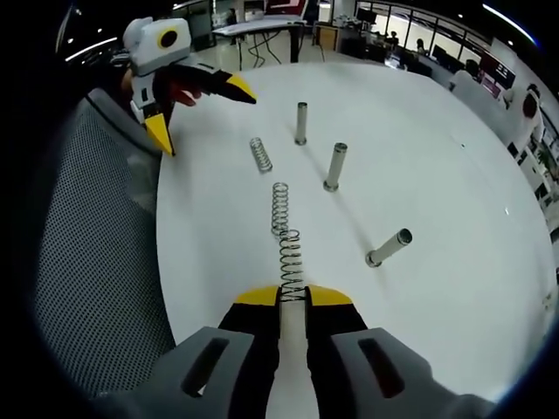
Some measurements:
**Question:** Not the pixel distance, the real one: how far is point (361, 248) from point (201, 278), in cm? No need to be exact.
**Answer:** 15 cm

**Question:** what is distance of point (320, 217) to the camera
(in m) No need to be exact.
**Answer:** 0.18 m

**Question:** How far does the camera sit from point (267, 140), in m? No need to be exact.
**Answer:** 0.25 m

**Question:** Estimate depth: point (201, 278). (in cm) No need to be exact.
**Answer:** 15 cm

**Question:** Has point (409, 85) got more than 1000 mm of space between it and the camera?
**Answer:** no

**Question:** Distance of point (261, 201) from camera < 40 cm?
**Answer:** yes

